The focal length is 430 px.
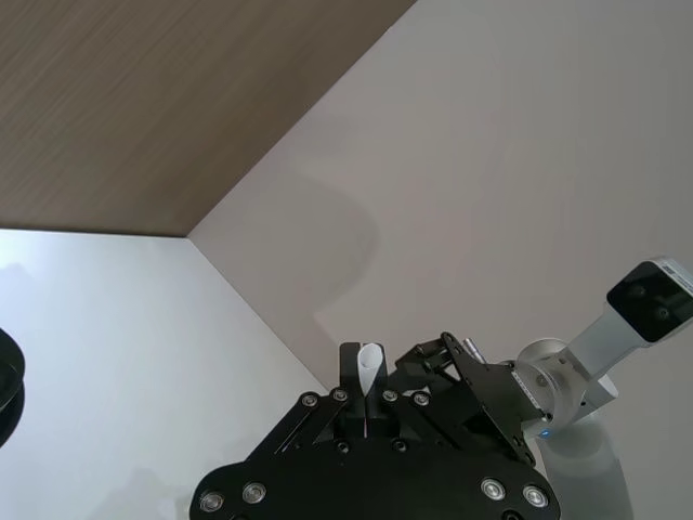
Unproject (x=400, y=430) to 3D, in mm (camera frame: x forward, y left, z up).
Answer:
(151, -19, -60)

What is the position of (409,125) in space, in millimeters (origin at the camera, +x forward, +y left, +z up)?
(668, -101, 215)

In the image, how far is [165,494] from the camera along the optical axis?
1.083ft

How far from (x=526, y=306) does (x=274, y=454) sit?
1.934ft

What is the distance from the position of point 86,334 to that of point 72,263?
0.103 meters

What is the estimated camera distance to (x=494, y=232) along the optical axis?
647 millimetres

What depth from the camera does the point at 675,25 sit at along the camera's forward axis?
575 millimetres

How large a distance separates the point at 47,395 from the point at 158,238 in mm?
401

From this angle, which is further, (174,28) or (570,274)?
(570,274)

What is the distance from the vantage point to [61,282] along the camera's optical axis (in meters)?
0.416

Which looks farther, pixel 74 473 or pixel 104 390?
pixel 104 390

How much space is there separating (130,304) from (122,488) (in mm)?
228

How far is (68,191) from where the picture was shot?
438mm

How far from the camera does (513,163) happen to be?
63.5 centimetres

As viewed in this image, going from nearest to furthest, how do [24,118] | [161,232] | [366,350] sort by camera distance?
[366,350] → [24,118] → [161,232]

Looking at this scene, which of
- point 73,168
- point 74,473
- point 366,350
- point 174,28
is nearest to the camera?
point 366,350

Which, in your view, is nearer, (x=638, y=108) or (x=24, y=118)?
(x=24, y=118)

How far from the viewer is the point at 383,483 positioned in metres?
0.120

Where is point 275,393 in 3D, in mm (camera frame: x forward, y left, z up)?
(597, 98, -185)

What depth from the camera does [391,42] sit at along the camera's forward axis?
671 millimetres

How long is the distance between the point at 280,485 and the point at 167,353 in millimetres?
396

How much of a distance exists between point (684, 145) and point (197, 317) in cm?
71.0

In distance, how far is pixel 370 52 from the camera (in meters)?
0.682
